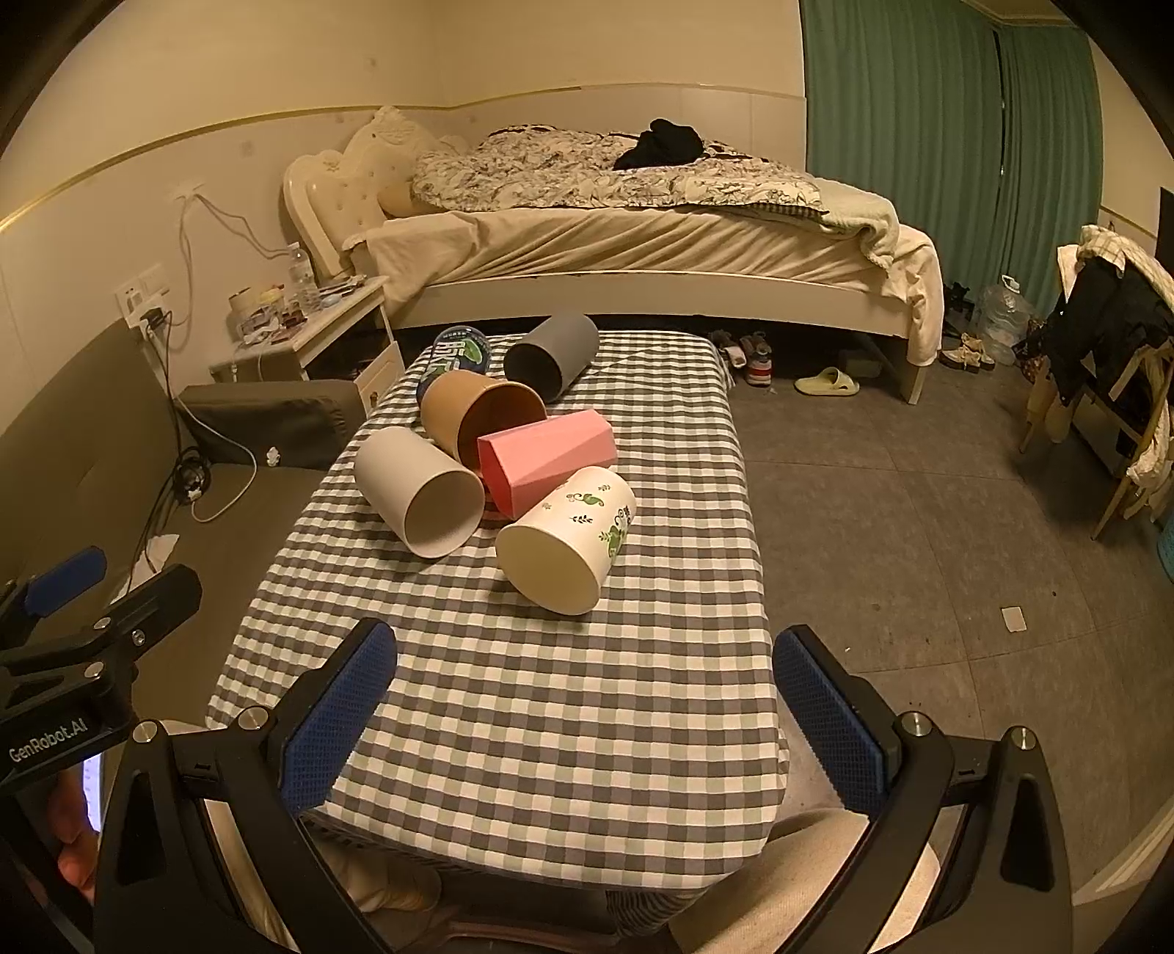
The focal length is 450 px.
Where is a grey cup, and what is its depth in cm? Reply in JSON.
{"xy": [552, 356], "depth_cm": 41.8}
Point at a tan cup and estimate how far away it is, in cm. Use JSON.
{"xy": [467, 405], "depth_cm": 32.4}
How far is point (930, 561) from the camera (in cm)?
83.9
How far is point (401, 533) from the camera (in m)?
0.29
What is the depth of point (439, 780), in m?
0.20
